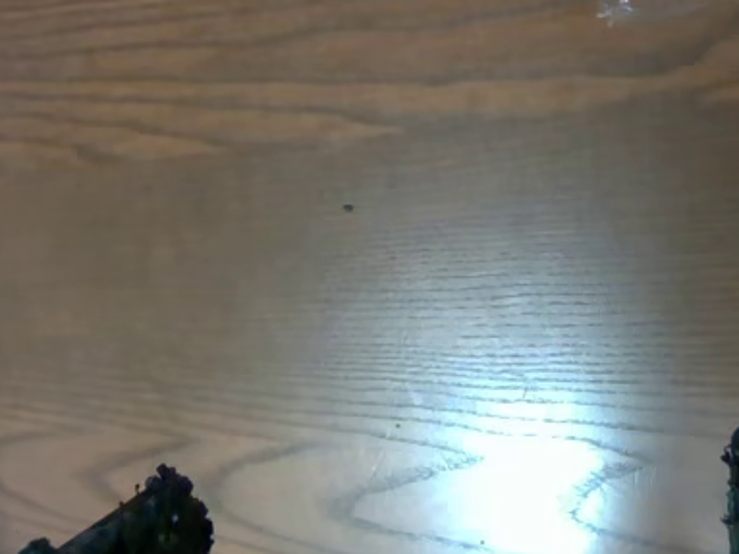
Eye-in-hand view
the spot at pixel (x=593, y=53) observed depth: 27 cm.
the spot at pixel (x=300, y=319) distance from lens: 37 cm.
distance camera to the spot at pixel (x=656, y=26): 26 cm.
